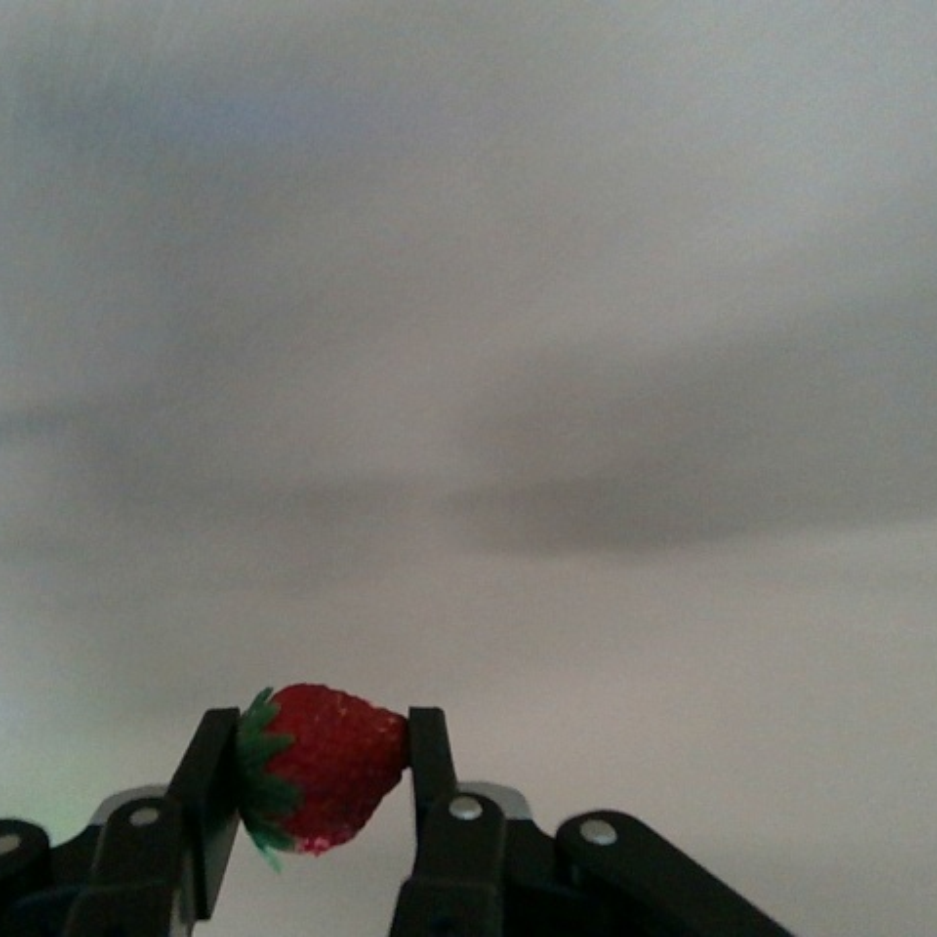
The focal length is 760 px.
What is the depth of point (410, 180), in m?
0.165
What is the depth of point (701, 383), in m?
0.180
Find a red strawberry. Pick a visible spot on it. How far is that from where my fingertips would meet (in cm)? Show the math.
Where the fingertips would meet: pixel (324, 746), depth: about 16.4 cm
Red strawberry: pixel (323, 752), depth: about 14.3 cm
Ahead = object depth - fingertip depth = 14.3 - 16.4 = -2.1 cm
Right of the fingertips: about 0.1 cm
Down from the fingertips: about -0.6 cm
Total distance = sqrt(ahead^2 + right^2 + down^2) = sqrt((-2.1)^2 + 0.1^2 + (-0.6)^2) = 2.2 cm
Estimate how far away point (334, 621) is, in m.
0.252
